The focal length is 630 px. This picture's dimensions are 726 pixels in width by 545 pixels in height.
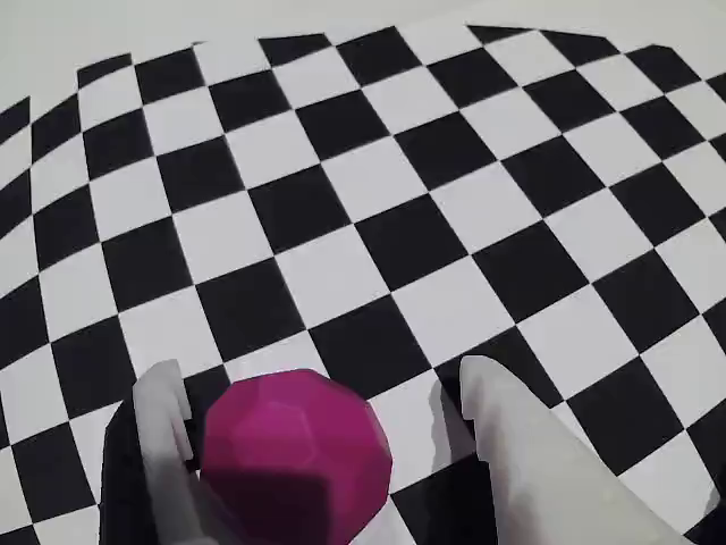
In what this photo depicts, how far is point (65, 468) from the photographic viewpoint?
0.363 ft

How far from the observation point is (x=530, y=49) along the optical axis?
175mm

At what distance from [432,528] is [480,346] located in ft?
0.13

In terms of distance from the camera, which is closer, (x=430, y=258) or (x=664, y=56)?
(x=430, y=258)

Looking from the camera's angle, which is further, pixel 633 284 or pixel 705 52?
pixel 705 52

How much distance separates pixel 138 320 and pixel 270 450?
6.0 cm

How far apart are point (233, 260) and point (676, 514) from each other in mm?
114

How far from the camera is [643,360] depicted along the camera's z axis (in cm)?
12.5

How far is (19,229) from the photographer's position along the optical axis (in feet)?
0.46

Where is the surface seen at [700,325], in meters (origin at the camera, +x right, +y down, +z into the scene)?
(0.067, 0.013, 0.129)

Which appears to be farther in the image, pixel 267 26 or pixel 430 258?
pixel 267 26

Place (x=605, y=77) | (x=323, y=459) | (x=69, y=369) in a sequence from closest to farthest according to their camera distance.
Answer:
1. (x=323, y=459)
2. (x=69, y=369)
3. (x=605, y=77)

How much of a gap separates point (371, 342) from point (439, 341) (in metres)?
0.01

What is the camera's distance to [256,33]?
180mm

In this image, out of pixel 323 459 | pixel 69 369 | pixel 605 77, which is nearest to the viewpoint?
pixel 323 459

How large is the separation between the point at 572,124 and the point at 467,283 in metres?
0.06

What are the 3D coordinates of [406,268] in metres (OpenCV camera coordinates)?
(0.000, 0.000, 0.140)

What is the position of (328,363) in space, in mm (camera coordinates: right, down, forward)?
(-17, 20, 129)

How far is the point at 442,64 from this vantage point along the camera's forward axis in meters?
0.17

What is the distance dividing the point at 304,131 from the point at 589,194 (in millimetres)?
75

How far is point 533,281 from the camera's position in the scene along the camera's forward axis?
0.447ft

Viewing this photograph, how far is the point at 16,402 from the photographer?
0.12 metres

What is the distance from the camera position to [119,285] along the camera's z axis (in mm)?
132
